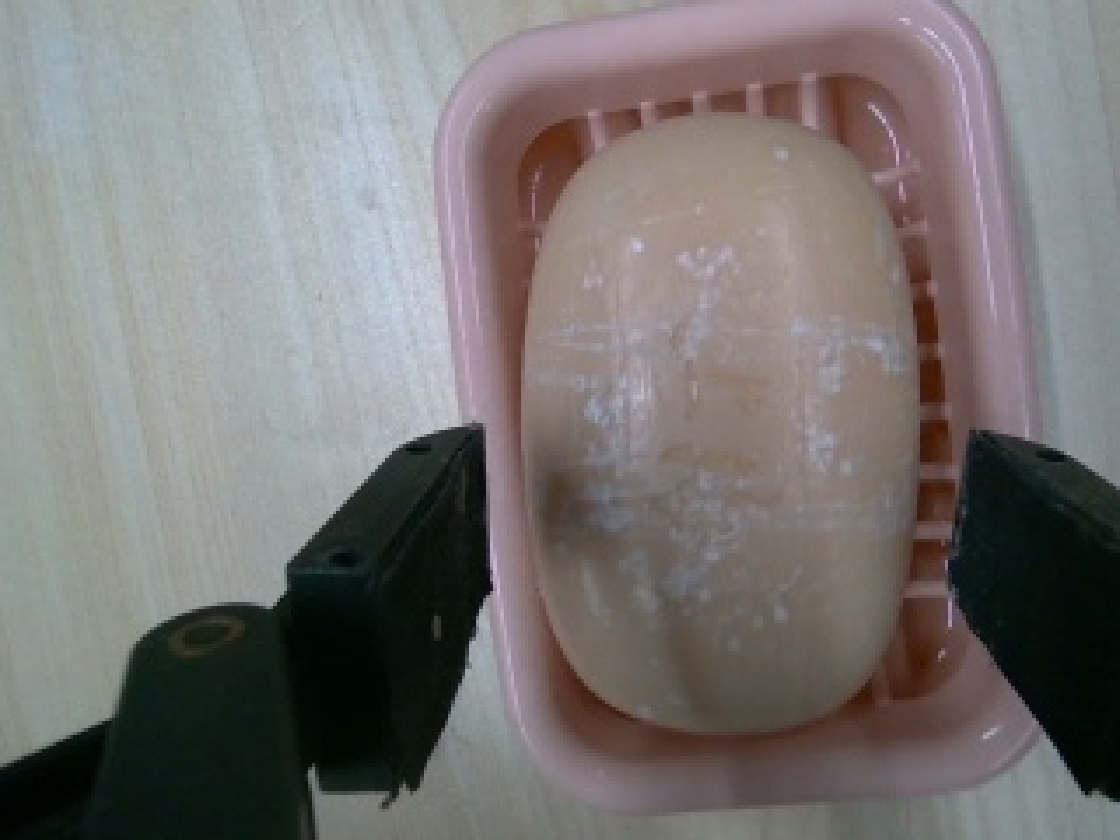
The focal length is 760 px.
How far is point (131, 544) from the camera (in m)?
0.161
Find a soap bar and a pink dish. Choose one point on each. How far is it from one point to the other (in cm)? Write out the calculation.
Soap bar: at (722, 393), depth ≈ 10.2 cm
Pink dish: at (866, 68), depth ≈ 11.3 cm
Difference across the image ≈ 5.4 cm
Depth difference = 11.3 − 10.2 = 1.1 cm
Total distance = √(difference across the image² + depth difference²) = √(5.4² + 1.1²) = 5.5 cm
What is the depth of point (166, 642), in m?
0.063
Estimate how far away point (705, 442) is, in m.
0.103
